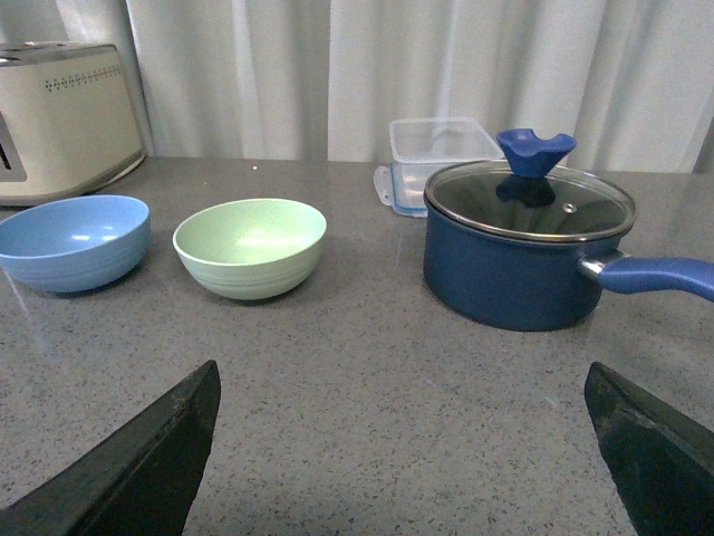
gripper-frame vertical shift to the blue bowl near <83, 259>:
10.2 centimeters down
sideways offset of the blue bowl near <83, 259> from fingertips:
23.5 centimeters to the left
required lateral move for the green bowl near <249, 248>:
left
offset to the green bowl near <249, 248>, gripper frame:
11.7 centimeters to the left / 13.1 centimeters down / 32.1 centimeters forward
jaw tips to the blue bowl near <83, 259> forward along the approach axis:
24.4 centimeters
